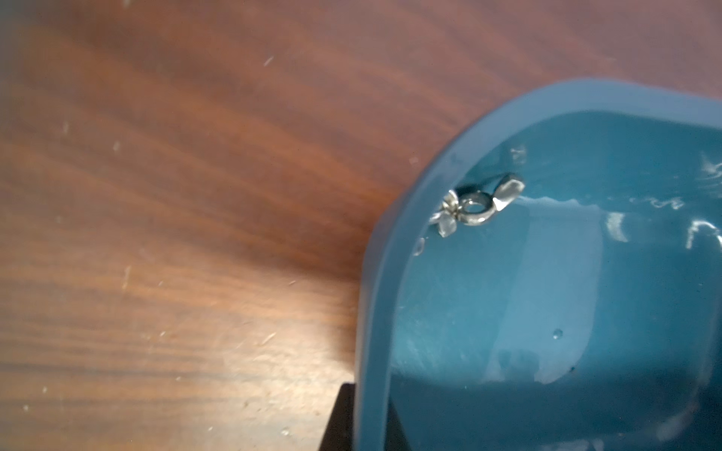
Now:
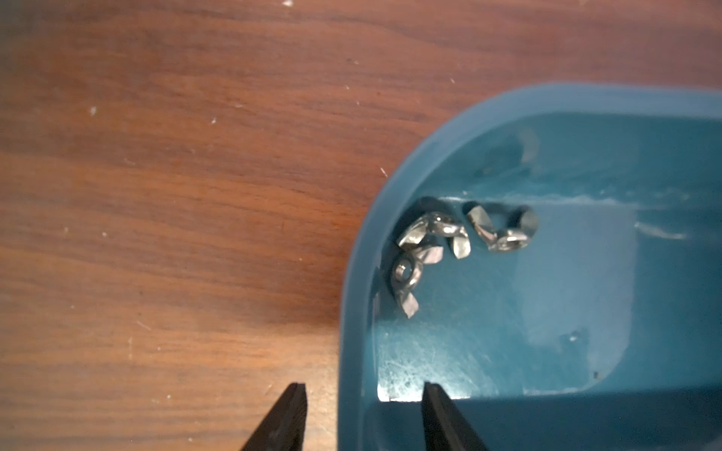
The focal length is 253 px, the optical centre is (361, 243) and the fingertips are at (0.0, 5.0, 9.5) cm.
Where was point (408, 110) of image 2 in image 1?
[446, 112]
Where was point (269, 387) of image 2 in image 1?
[270, 337]
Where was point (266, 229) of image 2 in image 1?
[299, 187]
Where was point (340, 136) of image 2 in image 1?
[386, 118]
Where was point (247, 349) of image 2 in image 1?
[256, 298]
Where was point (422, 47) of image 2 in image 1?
[469, 61]
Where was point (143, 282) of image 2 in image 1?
[155, 210]
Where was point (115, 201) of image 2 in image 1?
[137, 113]
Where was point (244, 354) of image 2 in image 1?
[252, 303]
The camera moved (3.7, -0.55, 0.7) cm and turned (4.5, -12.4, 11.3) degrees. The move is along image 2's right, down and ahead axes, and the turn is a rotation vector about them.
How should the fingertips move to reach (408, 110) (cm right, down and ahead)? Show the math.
In image 1: (446, 112)
Lens distortion: small
Without the rotation = (446, 112) rotated by (-4.5, 12.4, -11.3) degrees = (479, 106)
Parallax in x = 479 − 408 = 71 px
Pixels from centre = 479 − 361 = 118 px
Depth = (focal length × move right − pixels from centre × move ahead) / parallax = (253 × 3.7 − 118 × 0.7) / 71 = (936.1 − 82.6) / 71 = 853.5 / 71 = 12.0 cm
Right of the camera ≈ 2.2 cm
Down from the camera ≈ -5.9 cm
From the fingertips = (right, down, depth) − fingertips = (2.2, -5.9, 12.0) − (0.0, 5.0, 9.5) = (2.2, -10.9, 2.5) cm
Between the fingers? no
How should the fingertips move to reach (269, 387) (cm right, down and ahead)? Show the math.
In image 1: (270, 337)
Lens distortion: small
Without the rotation = (270, 337) rotated by (-4.5, 12.4, -11.3) degrees = (347, 366)
Parallax in x = 347 − 269 = 78 px
Pixels from centre = 347 − 361 = -14 px
Depth = (focal length × move right − pixels from centre × move ahead) / parallax = (253 × 3.7 − (-14) × 0.7) / 78 = (936.1 − (-9.8)) / 78 = 945.9 / 78 = 12.1 cm
Right of the camera ≈ -4.4 cm
Down from the camera ≈ 6.4 cm
From the fingertips = (right, down, depth) − fingertips = (-4.4, 6.4, 12.1) − (0.0, 5.0, 9.5) = (-4.4, 1.4, 2.6) cm
Between the fingers? no
